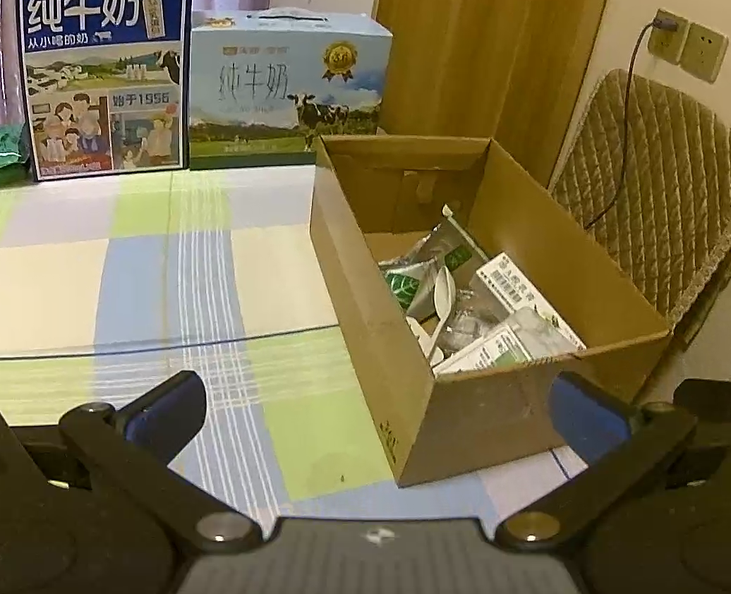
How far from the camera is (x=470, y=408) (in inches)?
12.90

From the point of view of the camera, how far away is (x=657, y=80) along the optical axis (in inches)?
32.02

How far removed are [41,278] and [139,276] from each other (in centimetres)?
11.3

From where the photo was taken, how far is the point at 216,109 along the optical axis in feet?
2.096

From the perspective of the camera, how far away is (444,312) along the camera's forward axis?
496 mm

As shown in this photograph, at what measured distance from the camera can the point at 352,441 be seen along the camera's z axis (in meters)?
0.411

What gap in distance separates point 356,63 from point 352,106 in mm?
63

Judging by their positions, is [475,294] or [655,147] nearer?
[475,294]

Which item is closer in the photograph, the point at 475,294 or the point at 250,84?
the point at 475,294

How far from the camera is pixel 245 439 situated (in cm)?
39.8

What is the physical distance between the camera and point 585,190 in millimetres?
954

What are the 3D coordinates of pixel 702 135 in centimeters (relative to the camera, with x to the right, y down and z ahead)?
(55.2, -25.3, 70.6)

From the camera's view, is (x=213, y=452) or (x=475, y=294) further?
(x=475, y=294)

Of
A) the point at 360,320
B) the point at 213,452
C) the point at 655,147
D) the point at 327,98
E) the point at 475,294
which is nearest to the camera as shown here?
the point at 213,452

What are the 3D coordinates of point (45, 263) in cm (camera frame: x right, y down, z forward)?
(-35.2, -2.9, 50.2)

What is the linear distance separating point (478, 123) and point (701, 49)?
46.0 cm

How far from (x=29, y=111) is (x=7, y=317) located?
283 millimetres

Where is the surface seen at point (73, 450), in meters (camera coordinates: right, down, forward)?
(-0.051, 0.028, 0.080)

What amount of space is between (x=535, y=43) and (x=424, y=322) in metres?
0.678

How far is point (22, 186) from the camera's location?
59.5cm

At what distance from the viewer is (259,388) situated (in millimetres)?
440

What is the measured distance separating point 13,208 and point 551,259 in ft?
2.112

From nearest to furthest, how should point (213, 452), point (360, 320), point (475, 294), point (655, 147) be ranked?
point (213, 452), point (360, 320), point (475, 294), point (655, 147)
